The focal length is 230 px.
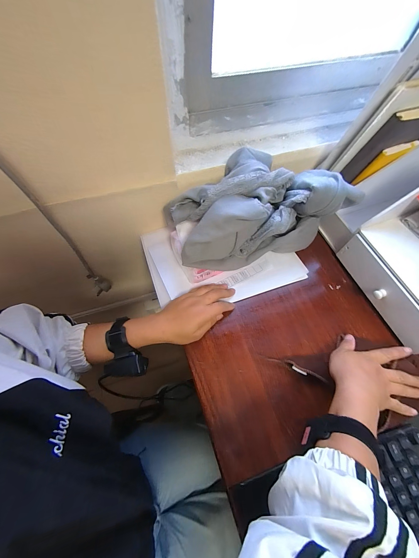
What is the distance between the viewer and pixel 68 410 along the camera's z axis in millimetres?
237

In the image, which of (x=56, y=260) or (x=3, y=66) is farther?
(x=56, y=260)

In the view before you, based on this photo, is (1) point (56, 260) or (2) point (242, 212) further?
(1) point (56, 260)

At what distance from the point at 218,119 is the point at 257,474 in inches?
22.74

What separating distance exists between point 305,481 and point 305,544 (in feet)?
0.145

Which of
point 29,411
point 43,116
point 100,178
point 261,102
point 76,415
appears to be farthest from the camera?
point 261,102

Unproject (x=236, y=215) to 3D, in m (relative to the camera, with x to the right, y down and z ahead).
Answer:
(0.041, -0.096, 0.345)

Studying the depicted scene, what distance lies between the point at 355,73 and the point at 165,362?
1.160m

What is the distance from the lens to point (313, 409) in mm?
356

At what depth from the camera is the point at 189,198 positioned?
0.395 m

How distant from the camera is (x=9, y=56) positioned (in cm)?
21.6

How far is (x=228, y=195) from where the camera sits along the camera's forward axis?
0.367m

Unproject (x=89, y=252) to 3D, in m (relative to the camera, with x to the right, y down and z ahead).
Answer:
(-0.265, -0.058, 0.501)

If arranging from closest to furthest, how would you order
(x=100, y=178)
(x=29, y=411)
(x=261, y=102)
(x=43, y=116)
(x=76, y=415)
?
(x=29, y=411)
(x=76, y=415)
(x=43, y=116)
(x=100, y=178)
(x=261, y=102)

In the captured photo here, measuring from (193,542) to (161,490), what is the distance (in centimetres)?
10.3

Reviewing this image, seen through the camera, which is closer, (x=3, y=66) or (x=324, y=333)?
(x=3, y=66)

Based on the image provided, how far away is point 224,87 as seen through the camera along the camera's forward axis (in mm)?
370

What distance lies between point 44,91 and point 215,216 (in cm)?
24.1

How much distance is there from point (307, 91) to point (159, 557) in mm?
912

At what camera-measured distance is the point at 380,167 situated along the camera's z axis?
16.92 inches

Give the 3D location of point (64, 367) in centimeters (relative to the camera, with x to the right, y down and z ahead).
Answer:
(-23.0, 14.1, 36.0)

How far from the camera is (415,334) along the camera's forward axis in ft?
1.228

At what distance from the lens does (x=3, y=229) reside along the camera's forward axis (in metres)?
0.392
